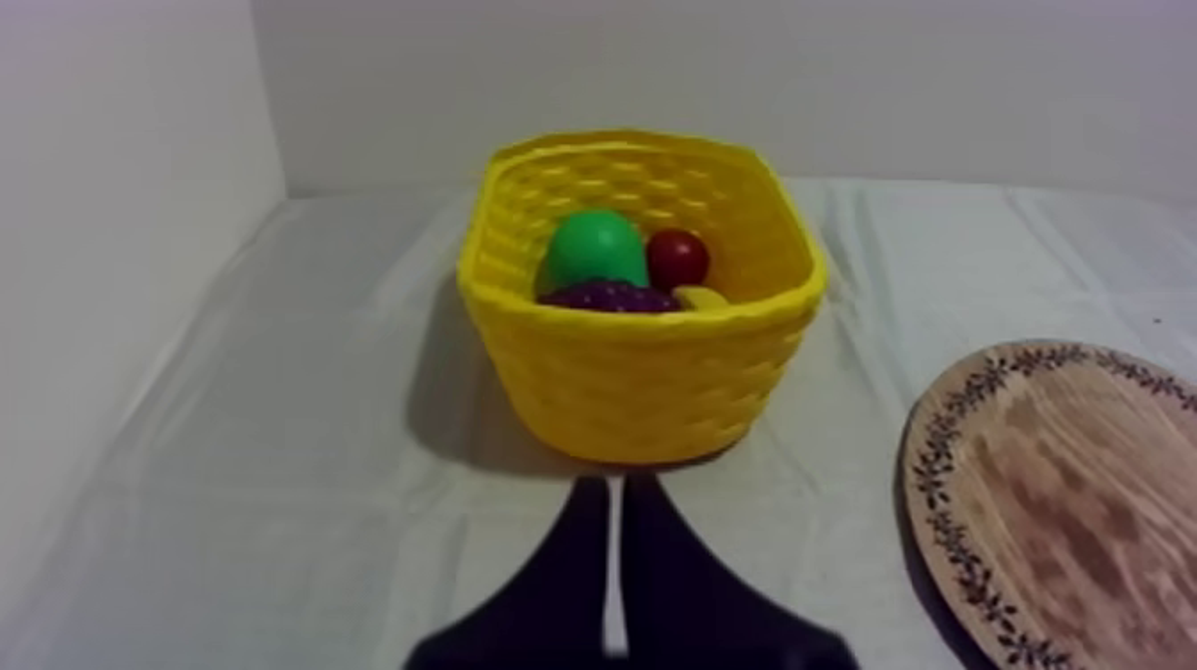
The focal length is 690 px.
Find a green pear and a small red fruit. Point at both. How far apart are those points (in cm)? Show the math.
Green pear: at (594, 250), depth ≈ 45.0 cm
Small red fruit: at (677, 259), depth ≈ 48.2 cm
Difference across the image ≈ 5.9 cm
Depth difference = 48.2 − 45.0 = 3.2 cm
Total distance = √(difference across the image² + depth difference²) = √(5.9² + 3.2²) = 6.7 cm
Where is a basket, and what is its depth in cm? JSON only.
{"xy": [642, 392], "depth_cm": 34.8}
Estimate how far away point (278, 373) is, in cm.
47.5
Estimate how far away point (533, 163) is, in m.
0.478
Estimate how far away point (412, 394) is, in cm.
44.3
